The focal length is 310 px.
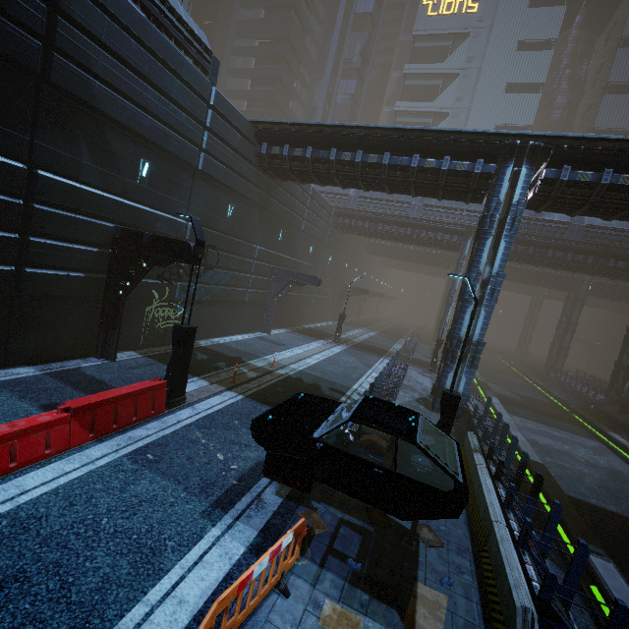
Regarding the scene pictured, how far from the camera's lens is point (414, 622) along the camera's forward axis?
4.73 metres

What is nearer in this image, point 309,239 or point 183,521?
point 183,521

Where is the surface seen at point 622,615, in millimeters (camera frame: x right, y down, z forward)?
(4229, 4134, 4316)

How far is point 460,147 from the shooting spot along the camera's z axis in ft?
44.3

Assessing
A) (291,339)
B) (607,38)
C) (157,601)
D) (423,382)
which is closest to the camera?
(157,601)

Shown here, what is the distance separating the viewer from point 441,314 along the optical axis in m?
41.9

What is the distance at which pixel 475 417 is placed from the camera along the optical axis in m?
12.5

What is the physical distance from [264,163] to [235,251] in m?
5.09

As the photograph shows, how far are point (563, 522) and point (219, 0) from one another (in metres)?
61.0

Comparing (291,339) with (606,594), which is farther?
(291,339)

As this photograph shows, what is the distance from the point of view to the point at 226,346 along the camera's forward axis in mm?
17375

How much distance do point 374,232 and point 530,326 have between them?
3736 cm

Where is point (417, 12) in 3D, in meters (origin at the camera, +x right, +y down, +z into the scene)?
(17.79, -52.34, 54.47)

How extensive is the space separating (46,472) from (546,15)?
237 ft

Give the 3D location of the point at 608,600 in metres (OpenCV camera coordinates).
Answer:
(6.15, 5.98, 6.57)

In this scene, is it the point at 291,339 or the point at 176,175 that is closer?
the point at 176,175

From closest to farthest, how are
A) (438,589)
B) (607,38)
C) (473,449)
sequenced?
(438,589) < (473,449) < (607,38)

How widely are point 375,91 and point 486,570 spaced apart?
272 feet

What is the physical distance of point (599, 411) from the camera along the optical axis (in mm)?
23891

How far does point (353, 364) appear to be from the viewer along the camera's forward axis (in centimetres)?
2003

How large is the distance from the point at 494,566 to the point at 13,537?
775cm

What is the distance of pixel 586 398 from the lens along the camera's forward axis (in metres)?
26.4

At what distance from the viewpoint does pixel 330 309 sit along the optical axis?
3859cm
